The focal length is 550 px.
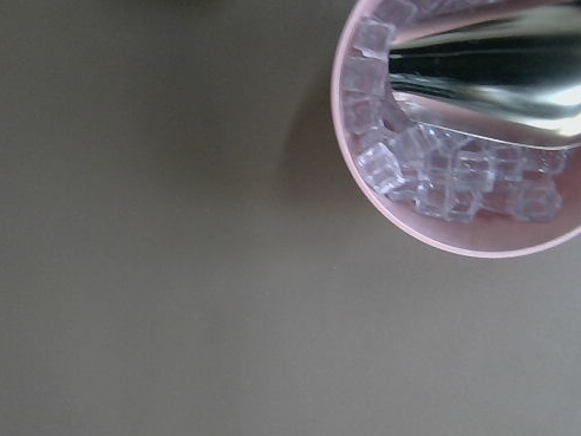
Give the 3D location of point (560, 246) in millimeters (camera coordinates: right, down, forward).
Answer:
(211, 22, 419)

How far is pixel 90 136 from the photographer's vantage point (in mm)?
405

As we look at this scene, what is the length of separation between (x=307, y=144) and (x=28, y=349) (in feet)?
0.84

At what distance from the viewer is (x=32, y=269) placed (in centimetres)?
41.4

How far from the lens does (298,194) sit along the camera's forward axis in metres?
0.41

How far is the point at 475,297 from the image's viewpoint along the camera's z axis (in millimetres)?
421

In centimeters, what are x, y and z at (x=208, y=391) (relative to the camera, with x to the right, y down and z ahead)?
(-6.2, 13.2, 42.5)

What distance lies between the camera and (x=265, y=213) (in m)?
0.41

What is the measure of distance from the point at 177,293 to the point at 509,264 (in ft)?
0.84

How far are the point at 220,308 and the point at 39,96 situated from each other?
8.01 inches

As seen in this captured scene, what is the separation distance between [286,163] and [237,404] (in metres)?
0.19

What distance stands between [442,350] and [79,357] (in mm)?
275

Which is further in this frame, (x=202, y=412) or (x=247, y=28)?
(x=202, y=412)

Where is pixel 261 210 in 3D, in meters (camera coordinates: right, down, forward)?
(-0.022, -0.005, 0.412)

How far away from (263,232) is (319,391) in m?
0.13

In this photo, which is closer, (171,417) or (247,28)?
(247,28)

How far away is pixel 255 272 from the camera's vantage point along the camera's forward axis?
41.6 centimetres

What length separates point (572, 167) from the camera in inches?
14.21

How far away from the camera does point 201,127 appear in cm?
40.5

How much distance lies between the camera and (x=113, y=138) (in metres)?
0.41
